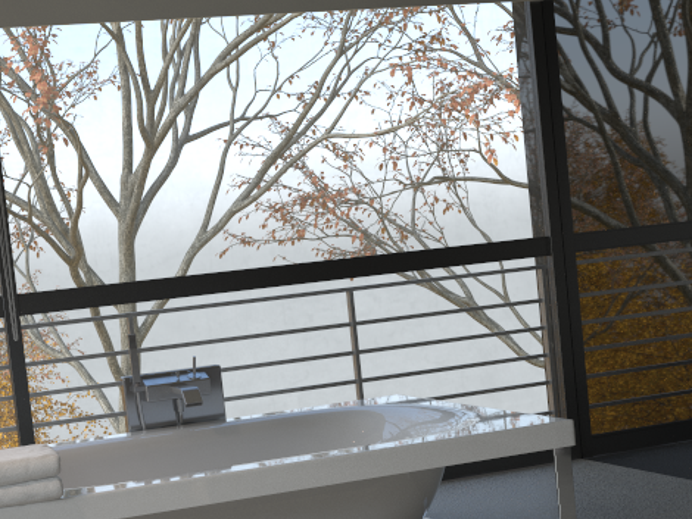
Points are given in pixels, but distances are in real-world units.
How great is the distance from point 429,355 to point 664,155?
2685mm

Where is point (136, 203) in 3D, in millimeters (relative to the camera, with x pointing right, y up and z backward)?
(-2979, 796, -18478)

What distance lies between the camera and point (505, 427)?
4.13 m

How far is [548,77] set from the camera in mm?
6354

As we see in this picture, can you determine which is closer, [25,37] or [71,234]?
[25,37]

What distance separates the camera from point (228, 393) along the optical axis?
7.26 meters

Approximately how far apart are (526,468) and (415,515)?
201 centimetres

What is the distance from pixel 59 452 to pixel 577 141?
285 cm

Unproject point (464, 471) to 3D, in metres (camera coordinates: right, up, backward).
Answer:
(0.55, -1.00, -6.15)

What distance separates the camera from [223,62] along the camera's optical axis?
18.5 metres

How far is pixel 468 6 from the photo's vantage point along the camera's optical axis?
8599mm

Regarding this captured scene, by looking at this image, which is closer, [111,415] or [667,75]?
[667,75]

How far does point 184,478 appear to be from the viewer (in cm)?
370

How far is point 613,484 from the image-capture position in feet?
18.5

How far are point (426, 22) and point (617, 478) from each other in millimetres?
3671

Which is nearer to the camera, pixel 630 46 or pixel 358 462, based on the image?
pixel 358 462

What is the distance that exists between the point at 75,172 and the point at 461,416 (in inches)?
134

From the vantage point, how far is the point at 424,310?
797 centimetres

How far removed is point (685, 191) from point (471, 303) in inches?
636

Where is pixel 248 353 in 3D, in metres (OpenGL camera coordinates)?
(-0.56, -0.53, -7.38)

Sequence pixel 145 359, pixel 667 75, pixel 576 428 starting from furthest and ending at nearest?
1. pixel 145 359
2. pixel 576 428
3. pixel 667 75

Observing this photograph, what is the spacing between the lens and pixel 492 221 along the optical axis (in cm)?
828

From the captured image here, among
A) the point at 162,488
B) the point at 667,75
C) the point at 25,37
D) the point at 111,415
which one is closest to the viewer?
the point at 162,488
